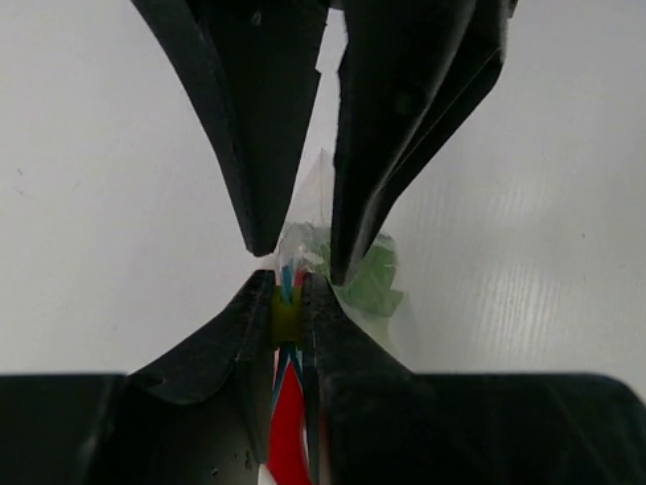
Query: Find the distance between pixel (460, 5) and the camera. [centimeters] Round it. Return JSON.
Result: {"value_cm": 8}
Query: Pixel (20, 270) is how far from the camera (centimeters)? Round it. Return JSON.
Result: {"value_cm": 37}
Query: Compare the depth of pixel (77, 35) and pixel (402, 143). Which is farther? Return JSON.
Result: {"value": "pixel (77, 35)"}
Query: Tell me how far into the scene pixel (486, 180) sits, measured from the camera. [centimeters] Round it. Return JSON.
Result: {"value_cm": 38}
